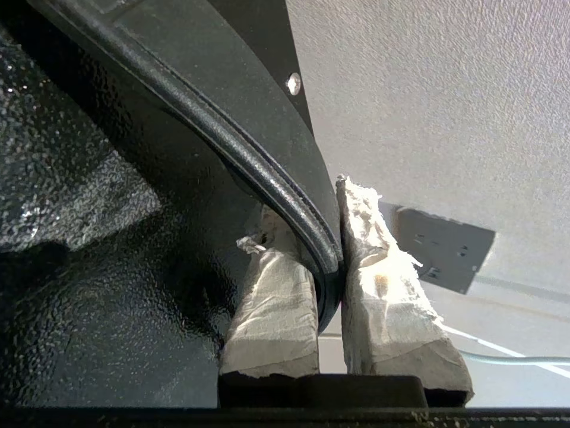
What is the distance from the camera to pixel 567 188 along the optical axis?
0.898 ft

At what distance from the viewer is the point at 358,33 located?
23.2cm

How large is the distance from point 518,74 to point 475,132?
0.054 m

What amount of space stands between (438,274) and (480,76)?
0.947 ft

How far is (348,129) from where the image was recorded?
1.024 ft

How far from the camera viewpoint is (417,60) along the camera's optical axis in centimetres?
23.3

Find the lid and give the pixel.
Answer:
(275, 173)

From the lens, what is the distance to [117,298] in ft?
0.337

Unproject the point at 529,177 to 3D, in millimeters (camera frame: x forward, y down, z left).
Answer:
(279, -28, -185)

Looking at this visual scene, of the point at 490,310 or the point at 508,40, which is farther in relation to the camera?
the point at 490,310

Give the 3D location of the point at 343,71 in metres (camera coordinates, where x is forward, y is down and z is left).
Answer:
(0.262, -0.099, -0.041)

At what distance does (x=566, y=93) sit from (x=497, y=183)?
0.098 metres

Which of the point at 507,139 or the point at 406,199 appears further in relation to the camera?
the point at 406,199

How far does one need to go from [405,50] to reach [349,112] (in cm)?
7.1

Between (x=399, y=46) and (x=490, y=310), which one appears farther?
(x=490, y=310)

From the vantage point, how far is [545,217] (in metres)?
0.311

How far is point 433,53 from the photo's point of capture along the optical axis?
0.224 m

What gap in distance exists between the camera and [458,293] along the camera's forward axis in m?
0.482
